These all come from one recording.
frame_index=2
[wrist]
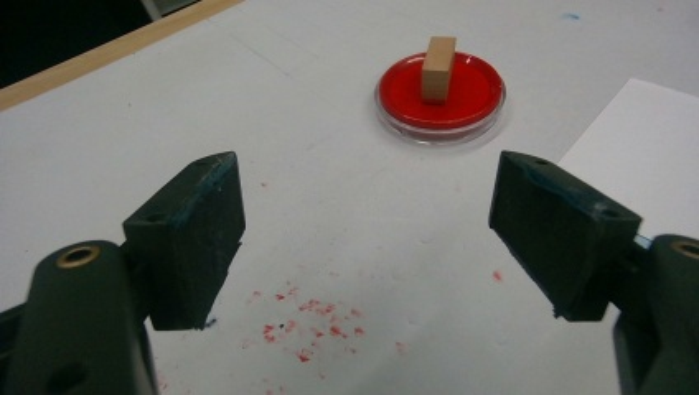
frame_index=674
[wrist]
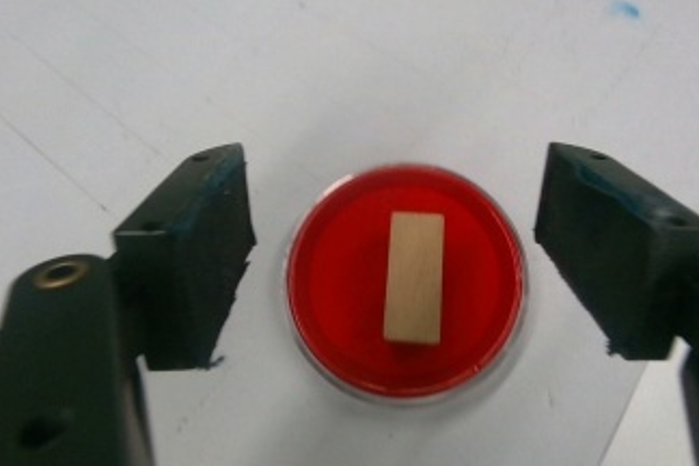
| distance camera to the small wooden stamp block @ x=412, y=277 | 12.9 cm. |
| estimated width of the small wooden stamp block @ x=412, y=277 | 1.5 cm. |
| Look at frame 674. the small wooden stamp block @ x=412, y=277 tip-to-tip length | 3.6 cm. |
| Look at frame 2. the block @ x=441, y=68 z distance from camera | 20.0 cm. |
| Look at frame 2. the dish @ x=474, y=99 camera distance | 21.7 cm. |
